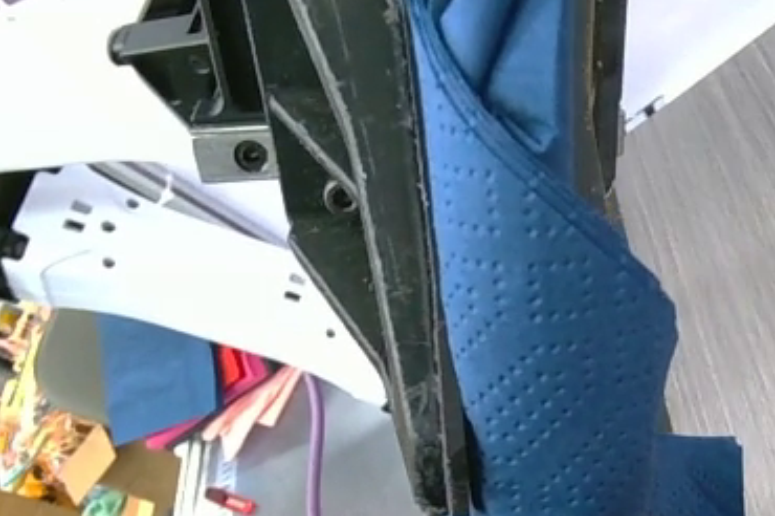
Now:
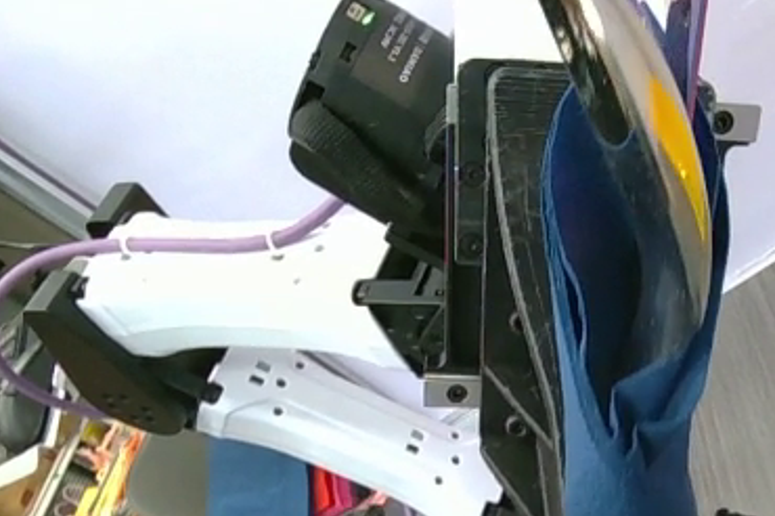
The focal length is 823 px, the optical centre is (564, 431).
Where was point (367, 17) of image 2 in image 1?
moved
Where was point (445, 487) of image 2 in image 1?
[340, 342]
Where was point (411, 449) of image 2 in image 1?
[291, 298]
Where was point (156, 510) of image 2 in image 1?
[66, 398]
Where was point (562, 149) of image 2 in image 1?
moved
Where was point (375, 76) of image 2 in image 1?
moved
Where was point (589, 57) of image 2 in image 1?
moved
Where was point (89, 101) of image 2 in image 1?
out of view
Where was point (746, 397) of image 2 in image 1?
[707, 216]
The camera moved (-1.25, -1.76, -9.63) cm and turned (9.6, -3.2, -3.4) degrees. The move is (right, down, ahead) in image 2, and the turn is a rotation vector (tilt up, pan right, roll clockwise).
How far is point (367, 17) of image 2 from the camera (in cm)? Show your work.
In image 1: it moved, so can't triangulate
Depth ~ 26.0 cm
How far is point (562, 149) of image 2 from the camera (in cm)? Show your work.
In image 1: it moved, so can't triangulate
Depth ~ 12.2 cm
